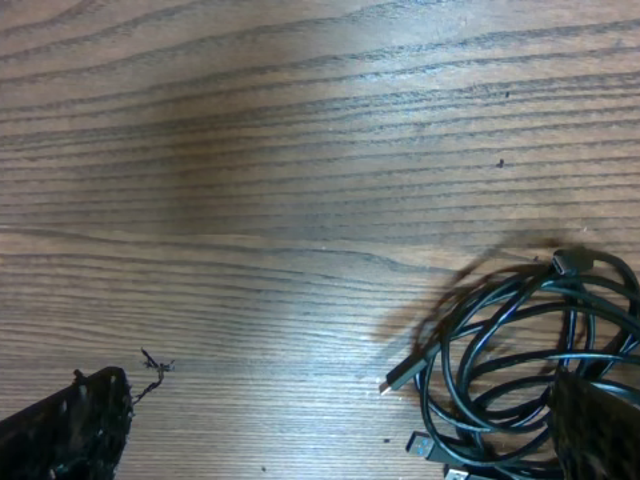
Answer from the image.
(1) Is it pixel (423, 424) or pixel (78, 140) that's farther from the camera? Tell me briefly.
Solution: Between pixel (78, 140) and pixel (423, 424), the one that lies farther from the camera is pixel (423, 424).
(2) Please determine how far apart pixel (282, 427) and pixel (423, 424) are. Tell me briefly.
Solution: The segment joining pixel (282, 427) and pixel (423, 424) has a length of 8.6cm.
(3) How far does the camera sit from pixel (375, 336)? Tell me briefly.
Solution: From where the picture was taken, pixel (375, 336) is about 23.7cm away.
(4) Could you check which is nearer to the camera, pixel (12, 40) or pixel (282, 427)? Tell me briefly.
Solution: In the depth comparison of pixel (12, 40) and pixel (282, 427), the closer one is pixel (12, 40).
